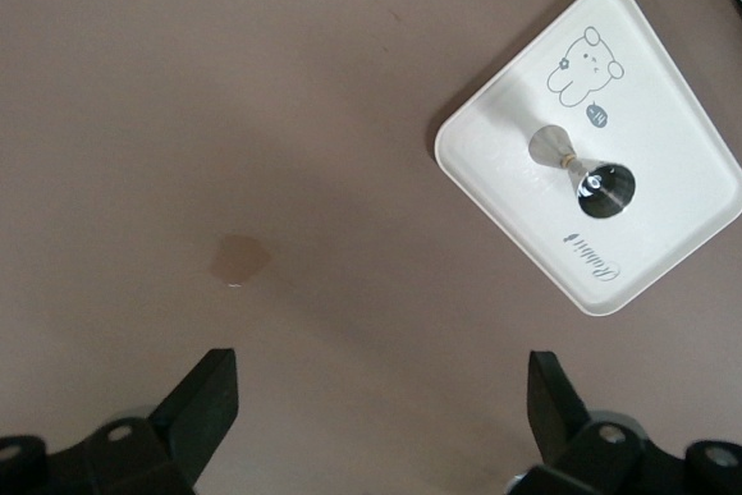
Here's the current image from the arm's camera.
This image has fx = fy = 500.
Relative to the jaws, the side-to-side position of the dark vessel is 152 millimeters right.
Relative to the jaws, the side-to-side position of the brown stain is 159 millimeters left.
In the gripper's frame, the dark vessel sits relative to its pointing line, up or down, at 47 millimeters up.
Along where the gripper points, the separation between its tips and the dark vessel is 217 millimeters.
